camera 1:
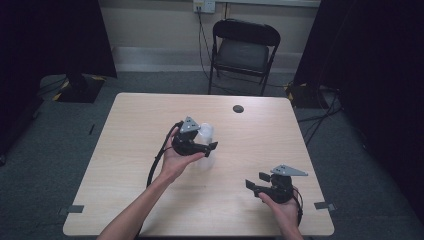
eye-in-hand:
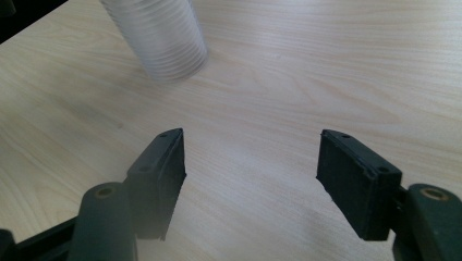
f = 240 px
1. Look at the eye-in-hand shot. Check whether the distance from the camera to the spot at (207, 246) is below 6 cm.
Nope.
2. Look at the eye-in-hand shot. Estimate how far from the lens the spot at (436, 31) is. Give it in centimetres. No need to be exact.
19
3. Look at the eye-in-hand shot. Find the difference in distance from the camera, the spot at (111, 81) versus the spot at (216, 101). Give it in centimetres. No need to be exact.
6
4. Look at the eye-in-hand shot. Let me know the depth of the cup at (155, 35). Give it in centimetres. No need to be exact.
20
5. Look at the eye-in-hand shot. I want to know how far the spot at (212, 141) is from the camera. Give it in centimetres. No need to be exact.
18
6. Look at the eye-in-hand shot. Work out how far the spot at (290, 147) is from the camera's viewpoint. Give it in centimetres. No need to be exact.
16
